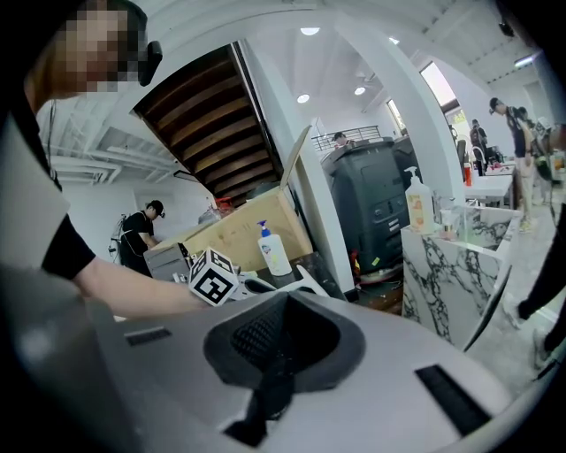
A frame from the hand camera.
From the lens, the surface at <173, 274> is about 21 inches away.
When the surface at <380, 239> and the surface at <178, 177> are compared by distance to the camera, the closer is the surface at <380, 239>.
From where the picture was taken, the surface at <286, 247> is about 21 inches away.
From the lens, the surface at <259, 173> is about 89 inches away.
